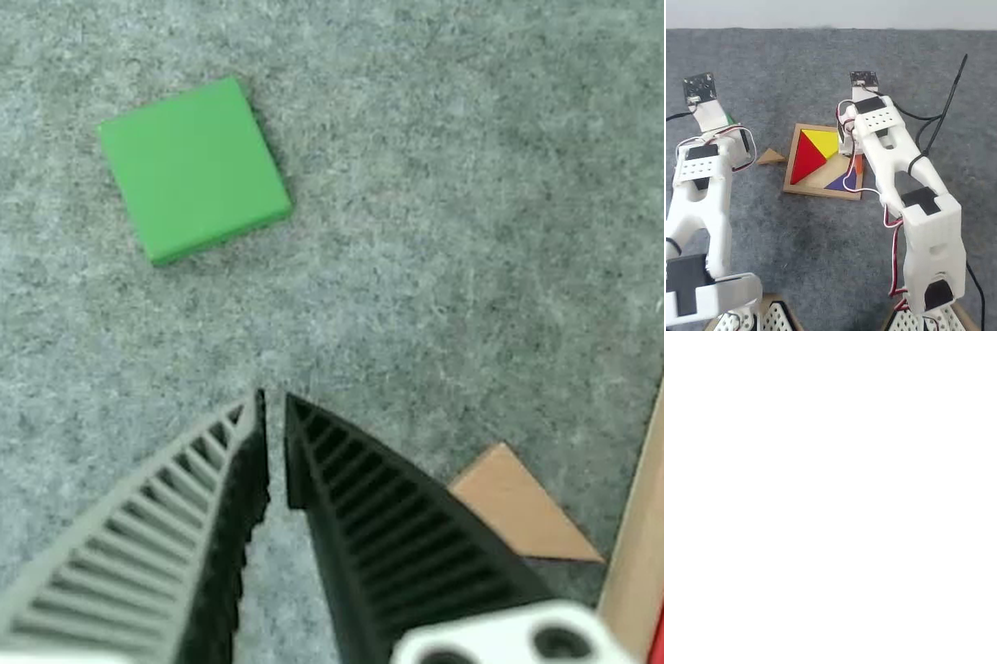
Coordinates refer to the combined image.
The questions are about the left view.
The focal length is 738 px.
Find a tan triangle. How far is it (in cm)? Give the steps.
Pixel: (520, 502)
Edge pixels: (474, 461), (556, 558)
Size in the image = √((556 − 474)² + (558 − 461)²) = 127 px
Physical size ≈ 2.9 cm
Depth = focal length × physical size / size in the image = 738 × 2.9 / 127 = 16.9 cm
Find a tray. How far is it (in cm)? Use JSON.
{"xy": [663, 476], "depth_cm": 16.6}
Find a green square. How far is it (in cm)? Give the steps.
Pixel: (190, 168)
Edge pixels: (122, 196), (265, 142)
Size in the image = √((265 − 122)² + (196 − 142)²) = 153 px
Physical size ≈ 3.6 cm
Depth = focal length × physical size / size in the image = 738 × 3.6 / 153 = 17.4 cm
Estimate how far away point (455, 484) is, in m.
0.166
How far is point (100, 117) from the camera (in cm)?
18.2
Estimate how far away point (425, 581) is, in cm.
8.7
